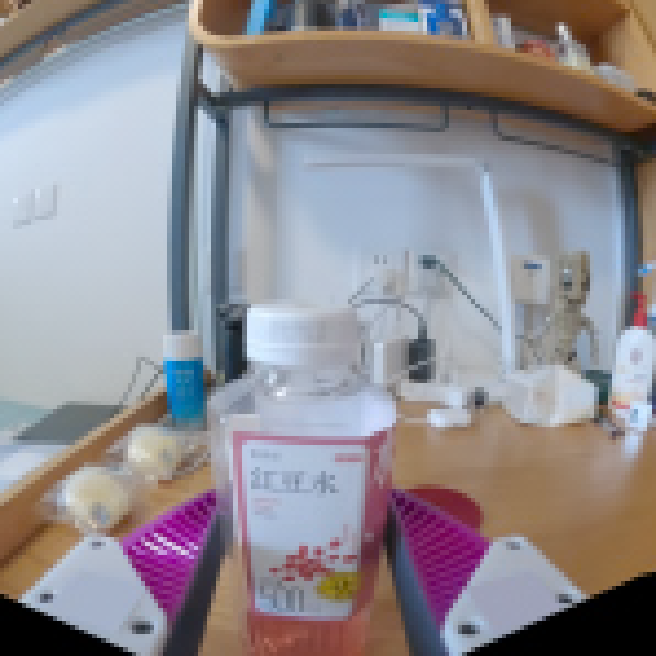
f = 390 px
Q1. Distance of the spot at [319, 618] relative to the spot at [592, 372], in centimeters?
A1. Roughly 69.3 centimeters in a straight line.

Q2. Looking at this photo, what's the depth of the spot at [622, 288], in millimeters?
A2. 642 millimeters.

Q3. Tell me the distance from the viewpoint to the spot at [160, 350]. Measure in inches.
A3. 28.7 inches from the camera.

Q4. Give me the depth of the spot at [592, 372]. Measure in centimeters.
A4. The spot at [592, 372] sits about 59.8 centimeters away.

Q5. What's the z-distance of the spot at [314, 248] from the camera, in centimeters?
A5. Around 67.4 centimeters.

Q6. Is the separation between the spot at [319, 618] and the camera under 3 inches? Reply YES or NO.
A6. NO.

